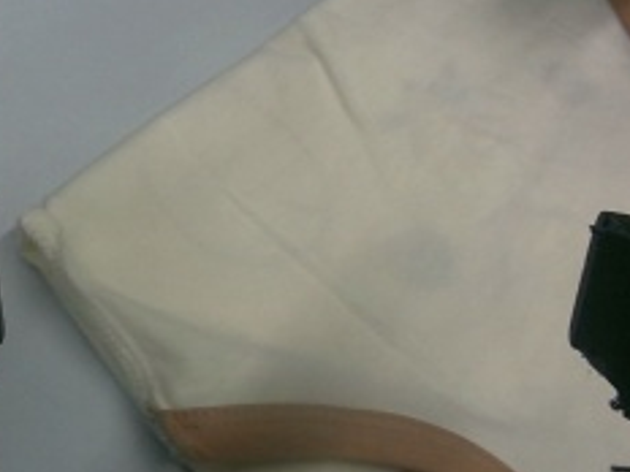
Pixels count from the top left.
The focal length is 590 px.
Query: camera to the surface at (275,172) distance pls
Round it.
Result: Roughly 19 centimeters.
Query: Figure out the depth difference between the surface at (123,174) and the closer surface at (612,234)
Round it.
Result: Roughly 9 centimeters.
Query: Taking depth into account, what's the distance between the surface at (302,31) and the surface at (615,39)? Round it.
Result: Roughly 14 centimeters.
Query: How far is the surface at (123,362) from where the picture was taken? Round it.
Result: Roughly 14 centimeters.
